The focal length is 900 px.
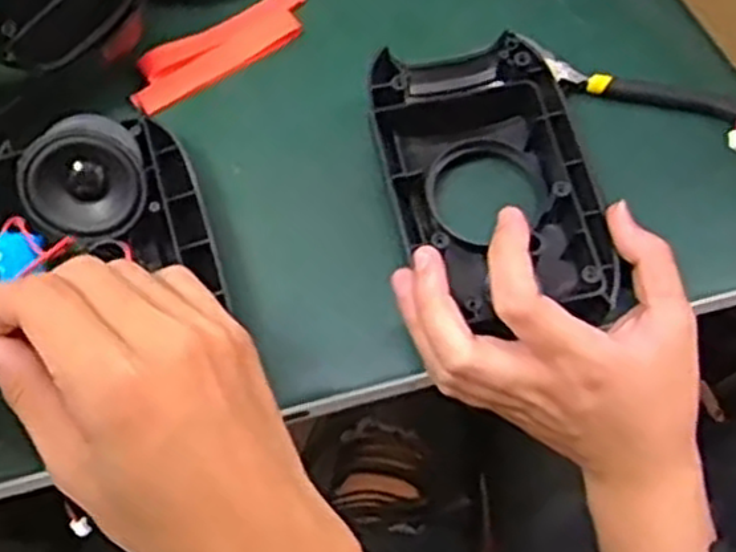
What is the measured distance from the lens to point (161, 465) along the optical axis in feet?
0.969

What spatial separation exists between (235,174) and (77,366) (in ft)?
0.667

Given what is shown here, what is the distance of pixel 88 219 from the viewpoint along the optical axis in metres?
0.429

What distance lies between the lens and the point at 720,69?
18.68 inches

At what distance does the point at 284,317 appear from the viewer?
1.447 ft

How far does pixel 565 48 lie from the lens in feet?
1.630

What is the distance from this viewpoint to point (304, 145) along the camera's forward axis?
48.7cm

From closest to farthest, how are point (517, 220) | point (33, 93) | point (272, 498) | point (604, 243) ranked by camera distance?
point (272, 498) → point (517, 220) → point (604, 243) → point (33, 93)

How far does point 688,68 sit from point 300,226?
22.7cm

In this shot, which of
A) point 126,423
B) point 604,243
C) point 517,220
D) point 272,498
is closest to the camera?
point 126,423

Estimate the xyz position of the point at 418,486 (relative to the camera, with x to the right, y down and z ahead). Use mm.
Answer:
(33, 138, 595)

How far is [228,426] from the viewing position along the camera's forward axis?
311 mm

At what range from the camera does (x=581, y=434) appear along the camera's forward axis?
1.334 ft

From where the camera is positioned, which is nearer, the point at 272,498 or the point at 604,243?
the point at 272,498

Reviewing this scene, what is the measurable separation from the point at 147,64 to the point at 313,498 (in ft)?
0.892

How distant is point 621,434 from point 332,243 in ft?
0.555

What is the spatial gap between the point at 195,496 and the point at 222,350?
0.050 meters

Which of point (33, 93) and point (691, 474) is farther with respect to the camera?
point (33, 93)

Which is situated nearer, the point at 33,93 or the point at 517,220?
the point at 517,220

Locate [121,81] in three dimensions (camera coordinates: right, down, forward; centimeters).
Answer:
(-13.3, -10.5, 48.8)

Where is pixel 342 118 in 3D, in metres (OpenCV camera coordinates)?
(-0.014, -0.086, 0.494)

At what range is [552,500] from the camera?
0.593 meters

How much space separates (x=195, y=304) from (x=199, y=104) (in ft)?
0.610
